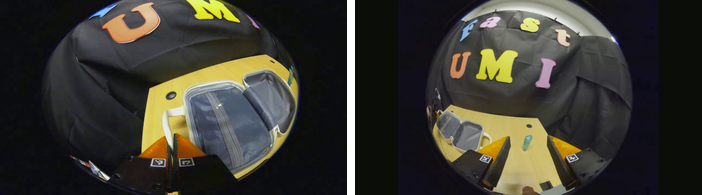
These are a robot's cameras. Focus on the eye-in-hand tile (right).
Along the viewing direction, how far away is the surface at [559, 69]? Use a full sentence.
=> The distance between the camera and the surface at [559, 69] comes out to 79.4 cm.
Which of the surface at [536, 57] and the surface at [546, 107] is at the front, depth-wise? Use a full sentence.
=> Weighing the surface at [536, 57] against the surface at [546, 107] for camera distance, the nearer is the surface at [536, 57].
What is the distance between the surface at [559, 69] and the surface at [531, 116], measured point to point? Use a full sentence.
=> As the crow flies, the surface at [559, 69] to the surface at [531, 116] is 63.4 cm.
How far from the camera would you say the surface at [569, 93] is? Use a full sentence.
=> In this image, the depth of the surface at [569, 93] is roughly 93.0 cm.
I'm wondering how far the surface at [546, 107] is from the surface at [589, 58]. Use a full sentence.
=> The surface at [589, 58] and the surface at [546, 107] sit about 83.4 cm from each other.
